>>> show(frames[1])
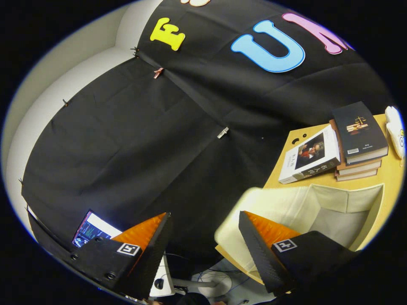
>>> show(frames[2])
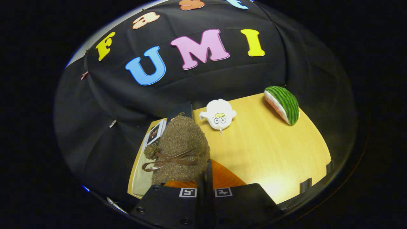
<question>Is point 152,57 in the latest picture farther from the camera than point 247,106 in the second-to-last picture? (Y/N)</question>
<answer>N</answer>
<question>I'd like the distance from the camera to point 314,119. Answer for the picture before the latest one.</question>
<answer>approximately 55.1 cm</answer>
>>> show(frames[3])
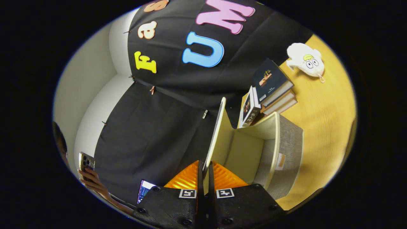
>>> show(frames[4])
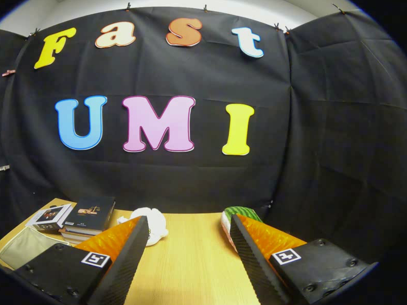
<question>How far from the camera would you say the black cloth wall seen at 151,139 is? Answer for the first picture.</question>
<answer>approximately 78.9 cm</answer>
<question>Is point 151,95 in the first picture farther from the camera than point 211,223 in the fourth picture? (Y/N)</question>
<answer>Y</answer>
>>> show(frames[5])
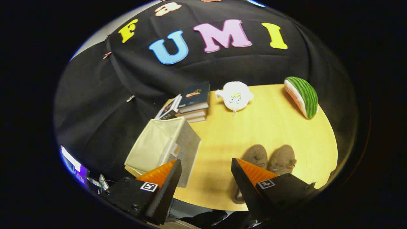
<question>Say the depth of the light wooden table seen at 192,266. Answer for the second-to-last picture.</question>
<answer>approximately 43.1 cm</answer>
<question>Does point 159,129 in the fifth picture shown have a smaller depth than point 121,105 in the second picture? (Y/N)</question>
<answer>Y</answer>
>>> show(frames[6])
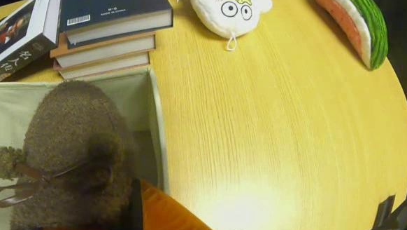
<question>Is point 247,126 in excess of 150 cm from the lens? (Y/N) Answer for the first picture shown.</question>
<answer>N</answer>
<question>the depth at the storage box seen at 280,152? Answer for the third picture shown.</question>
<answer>approximately 15.5 cm</answer>
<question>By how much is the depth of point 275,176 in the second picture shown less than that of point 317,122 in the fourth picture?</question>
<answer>51.8 cm</answer>
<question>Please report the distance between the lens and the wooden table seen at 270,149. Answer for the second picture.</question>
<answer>approximately 37.8 cm</answer>
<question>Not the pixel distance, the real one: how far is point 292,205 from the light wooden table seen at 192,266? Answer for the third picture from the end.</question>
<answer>approximately 77.7 cm</answer>
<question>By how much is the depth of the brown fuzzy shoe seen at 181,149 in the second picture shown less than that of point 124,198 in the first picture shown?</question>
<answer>53.7 cm</answer>
